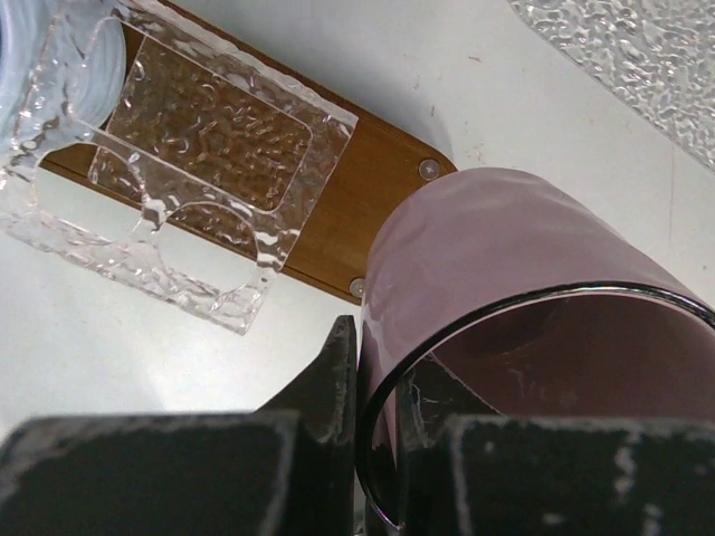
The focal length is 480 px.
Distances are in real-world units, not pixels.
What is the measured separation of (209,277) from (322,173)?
15.2 centimetres

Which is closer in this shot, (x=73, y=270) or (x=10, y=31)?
(x=10, y=31)

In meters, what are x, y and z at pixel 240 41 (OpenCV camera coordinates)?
(-0.057, -0.111, 0.239)

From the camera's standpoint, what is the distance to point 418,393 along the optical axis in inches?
3.39

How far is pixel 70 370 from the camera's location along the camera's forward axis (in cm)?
31.5

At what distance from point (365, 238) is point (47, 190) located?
0.592 ft

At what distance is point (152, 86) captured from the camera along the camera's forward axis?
236 millimetres

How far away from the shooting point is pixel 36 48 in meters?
0.167

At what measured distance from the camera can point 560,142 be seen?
0.292 metres

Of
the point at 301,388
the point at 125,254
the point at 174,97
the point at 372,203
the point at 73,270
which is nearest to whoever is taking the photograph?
the point at 301,388

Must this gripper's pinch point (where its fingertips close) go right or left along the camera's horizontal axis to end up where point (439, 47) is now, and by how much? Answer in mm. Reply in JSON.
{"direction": "right", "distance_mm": 39}

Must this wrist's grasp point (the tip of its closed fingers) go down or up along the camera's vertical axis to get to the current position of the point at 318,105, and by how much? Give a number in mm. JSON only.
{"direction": "up", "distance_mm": 79}

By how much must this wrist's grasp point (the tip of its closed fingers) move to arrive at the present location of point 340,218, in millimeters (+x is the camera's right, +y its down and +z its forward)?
(-17, -47, 120)

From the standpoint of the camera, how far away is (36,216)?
181 millimetres

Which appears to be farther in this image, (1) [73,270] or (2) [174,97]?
(1) [73,270]

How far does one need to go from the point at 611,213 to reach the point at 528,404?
0.700 feet

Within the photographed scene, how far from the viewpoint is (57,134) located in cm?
17.2

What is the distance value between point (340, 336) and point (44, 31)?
14.8 cm

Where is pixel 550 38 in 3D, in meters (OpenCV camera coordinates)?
(0.113, -0.134, 0.272)

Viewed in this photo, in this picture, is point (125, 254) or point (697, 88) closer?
point (125, 254)

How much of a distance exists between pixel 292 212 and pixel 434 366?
10.2 cm

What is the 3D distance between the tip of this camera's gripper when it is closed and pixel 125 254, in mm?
106

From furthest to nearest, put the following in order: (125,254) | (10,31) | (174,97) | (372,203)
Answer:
(372,203), (174,97), (125,254), (10,31)

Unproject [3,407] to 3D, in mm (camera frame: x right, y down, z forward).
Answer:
(-225, 89, 320)

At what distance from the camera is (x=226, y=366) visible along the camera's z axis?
0.323m

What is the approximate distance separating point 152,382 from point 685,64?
1.292ft

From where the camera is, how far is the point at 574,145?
29.4 centimetres
